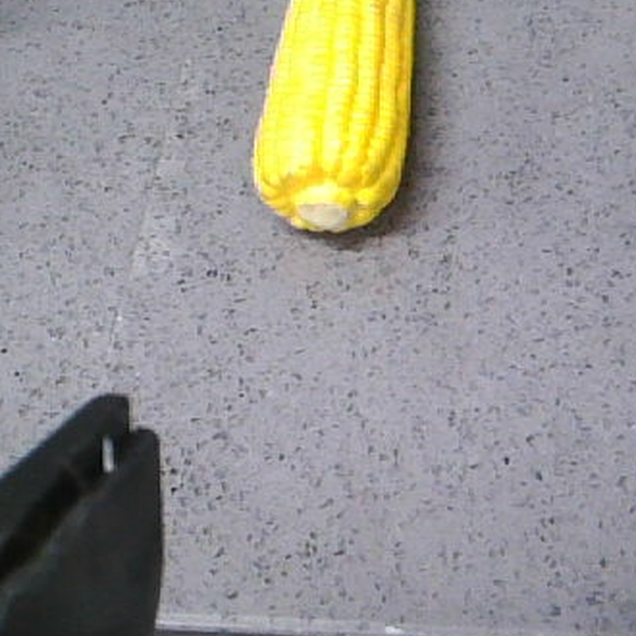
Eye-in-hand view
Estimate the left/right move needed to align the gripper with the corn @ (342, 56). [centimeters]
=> Close to 1.7 centimeters to the left.
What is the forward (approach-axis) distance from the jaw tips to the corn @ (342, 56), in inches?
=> Close to 8.7 inches.
